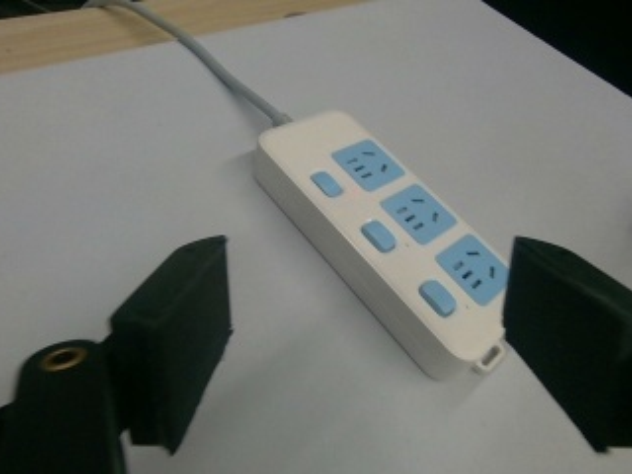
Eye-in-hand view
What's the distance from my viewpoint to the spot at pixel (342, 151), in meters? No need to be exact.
0.25 meters
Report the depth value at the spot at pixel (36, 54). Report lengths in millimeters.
317 millimeters
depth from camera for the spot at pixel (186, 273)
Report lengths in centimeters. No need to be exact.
8 centimeters
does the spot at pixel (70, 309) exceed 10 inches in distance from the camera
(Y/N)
N
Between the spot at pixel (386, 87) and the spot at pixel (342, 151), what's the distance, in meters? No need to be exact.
0.14 meters
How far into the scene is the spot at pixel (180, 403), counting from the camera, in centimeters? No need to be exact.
7 centimeters
